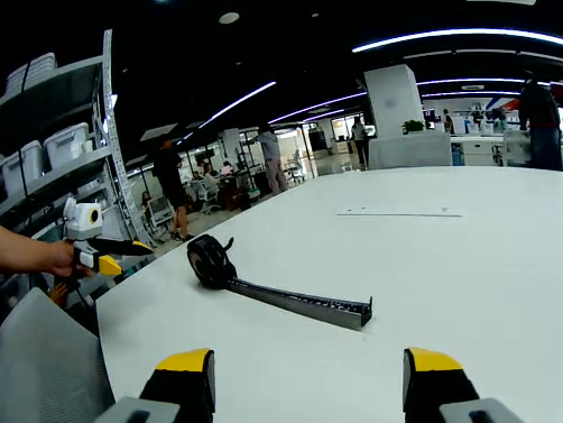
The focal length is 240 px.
- Along the optical axis, what's the offset from the surface at (331, 285) to the surface at (258, 277)?
[A] 194 mm
[B] 122 mm
[C] 48 mm
[D] 76 mm
- [D]
- Which of the two, the surface at (433, 176) or the surface at (485, 337), is further from the camera?
[A] the surface at (485, 337)
[B] the surface at (433, 176)
- [B]
- What's the depth to the surface at (245, 200)?
[A] 7554 mm
[B] 4727 mm
- [B]
- Is the surface at (194, 362) or is the surface at (140, 377) the farther one from the camera?
[A] the surface at (140, 377)
[B] the surface at (194, 362)
- [A]
- Between the surface at (258, 277) and the surface at (433, 176), what's the distance?
[A] 690 mm
[B] 2397 mm
[C] 1286 mm
[D] 370 mm
- [A]
- Taking depth into account, what's the distance between the surface at (331, 285) and the surface at (485, 337)?
[A] 201 mm
[B] 32 mm
[C] 109 mm
[D] 59 mm
- [A]
